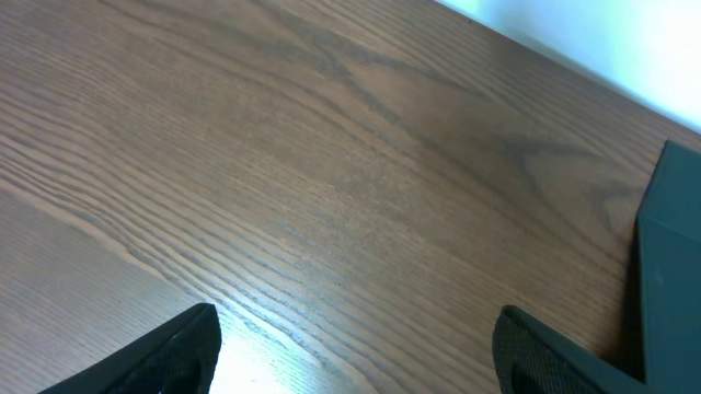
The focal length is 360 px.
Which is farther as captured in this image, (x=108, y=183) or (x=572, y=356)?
(x=108, y=183)

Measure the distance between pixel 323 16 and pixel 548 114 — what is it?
237 mm

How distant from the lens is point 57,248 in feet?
1.057

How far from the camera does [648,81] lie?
1.114 ft

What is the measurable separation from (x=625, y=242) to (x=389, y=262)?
0.720 feet

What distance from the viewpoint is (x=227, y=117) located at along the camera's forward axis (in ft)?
1.099

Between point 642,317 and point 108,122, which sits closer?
point 642,317

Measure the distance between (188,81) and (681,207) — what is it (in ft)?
1.574

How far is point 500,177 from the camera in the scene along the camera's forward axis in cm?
33.1

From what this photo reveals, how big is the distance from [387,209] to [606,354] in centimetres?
23.3

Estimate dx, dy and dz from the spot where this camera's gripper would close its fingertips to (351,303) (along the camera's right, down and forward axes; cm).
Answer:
(-0.1, 6.1, 22.2)

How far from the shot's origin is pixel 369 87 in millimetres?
339

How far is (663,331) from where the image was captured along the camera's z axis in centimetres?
26.2

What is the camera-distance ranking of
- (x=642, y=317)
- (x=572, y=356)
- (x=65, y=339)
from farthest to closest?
(x=65, y=339) > (x=642, y=317) > (x=572, y=356)

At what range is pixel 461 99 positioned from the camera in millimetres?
339

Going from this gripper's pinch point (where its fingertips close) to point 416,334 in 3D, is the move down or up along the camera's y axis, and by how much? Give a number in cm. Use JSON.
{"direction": "down", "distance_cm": 8.7}

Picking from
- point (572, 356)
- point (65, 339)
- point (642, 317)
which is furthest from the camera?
point (65, 339)

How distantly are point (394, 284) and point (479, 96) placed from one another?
0.637 ft

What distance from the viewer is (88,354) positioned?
0.312 meters

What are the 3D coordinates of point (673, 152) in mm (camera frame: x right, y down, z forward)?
(304, -43, 334)

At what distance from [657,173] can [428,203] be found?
220mm

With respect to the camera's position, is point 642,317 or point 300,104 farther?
point 300,104

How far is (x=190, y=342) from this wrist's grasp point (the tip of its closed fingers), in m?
0.039

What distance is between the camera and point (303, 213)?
32.6 cm

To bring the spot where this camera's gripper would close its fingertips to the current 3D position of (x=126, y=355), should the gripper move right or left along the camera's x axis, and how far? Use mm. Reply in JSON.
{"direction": "left", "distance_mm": 41}

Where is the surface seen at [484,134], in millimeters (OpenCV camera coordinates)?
(124, -60, 335)

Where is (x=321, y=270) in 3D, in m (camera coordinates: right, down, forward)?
(-0.028, 0.066, 0.320)
